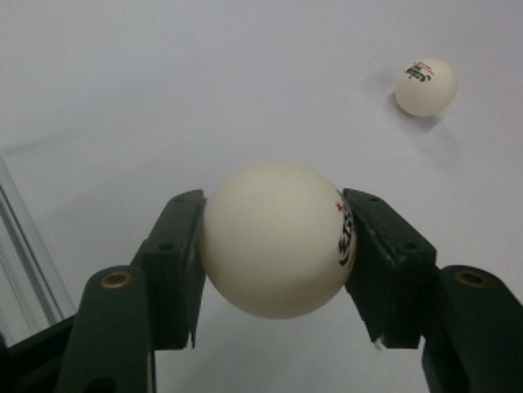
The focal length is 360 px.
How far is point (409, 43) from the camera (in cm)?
30.7
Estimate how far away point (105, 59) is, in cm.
23.0
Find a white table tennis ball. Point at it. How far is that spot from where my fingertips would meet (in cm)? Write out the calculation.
Where the fingertips would meet: pixel (269, 220), depth ≈ 11.4 cm
White table tennis ball: pixel (427, 82), depth ≈ 23.4 cm
Ahead = object depth - fingertip depth = 23.4 - 11.4 = 12.0 cm
Right of the fingertips ≈ 11.5 cm
Down from the fingertips ≈ -8.3 cm
Straight-line distance = √(ahead² + right² + down²) = √(12.0² + 11.5² + (-8.3)²) = 18.6 cm
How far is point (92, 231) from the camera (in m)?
0.178
